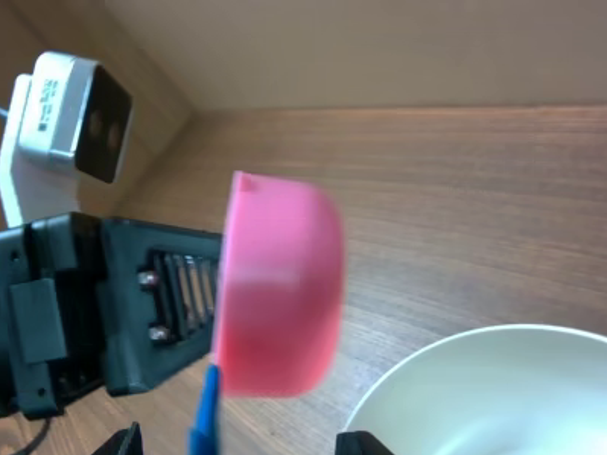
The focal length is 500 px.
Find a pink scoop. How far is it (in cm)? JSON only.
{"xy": [283, 273], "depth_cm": 13.3}
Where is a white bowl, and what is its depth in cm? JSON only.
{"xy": [563, 435], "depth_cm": 24.7}
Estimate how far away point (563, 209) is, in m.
0.37
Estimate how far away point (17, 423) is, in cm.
67.4
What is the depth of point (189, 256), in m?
0.19
